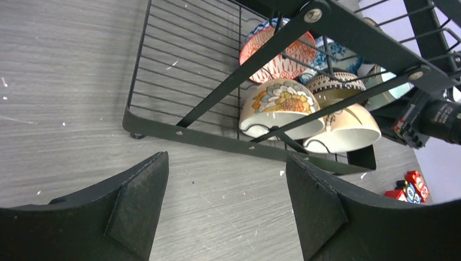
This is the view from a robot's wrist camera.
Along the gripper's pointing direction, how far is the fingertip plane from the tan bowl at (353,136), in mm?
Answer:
146
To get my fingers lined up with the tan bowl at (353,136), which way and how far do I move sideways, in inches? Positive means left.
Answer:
-7.6
